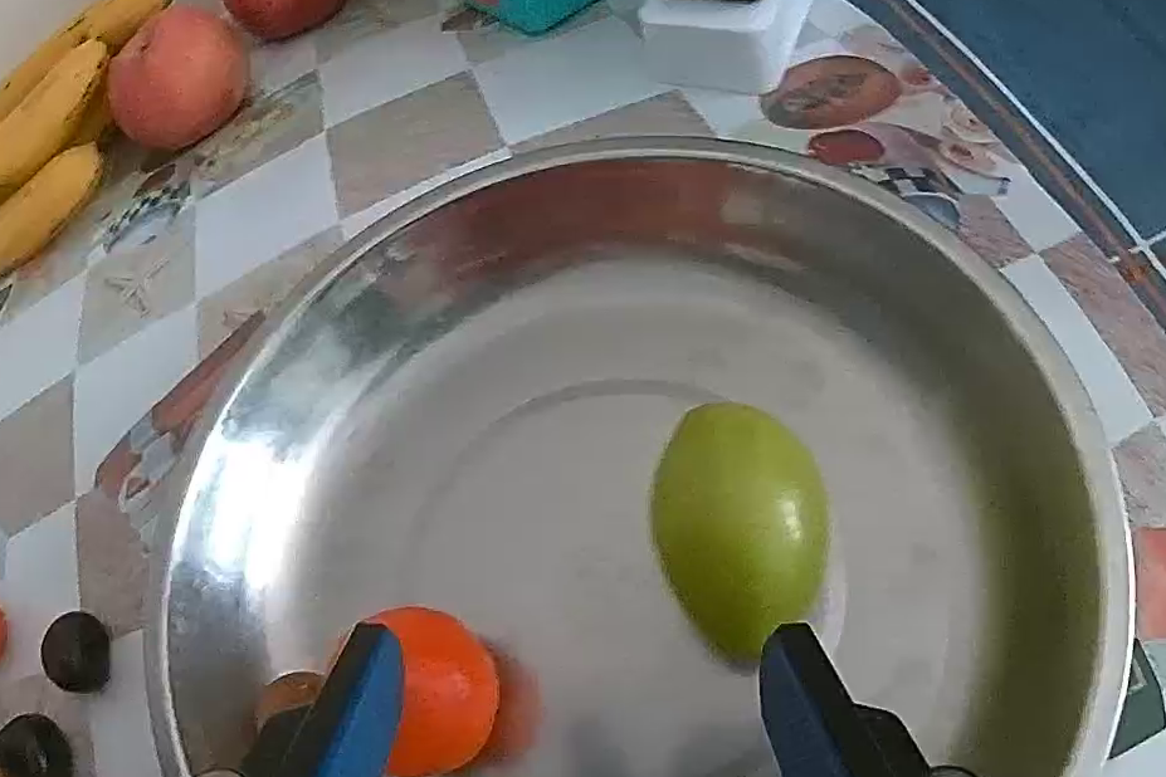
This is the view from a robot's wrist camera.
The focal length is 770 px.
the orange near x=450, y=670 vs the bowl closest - The orange
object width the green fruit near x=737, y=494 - 1.4 in
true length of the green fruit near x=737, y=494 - 2.1 in
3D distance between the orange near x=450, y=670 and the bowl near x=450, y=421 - 3.2 in
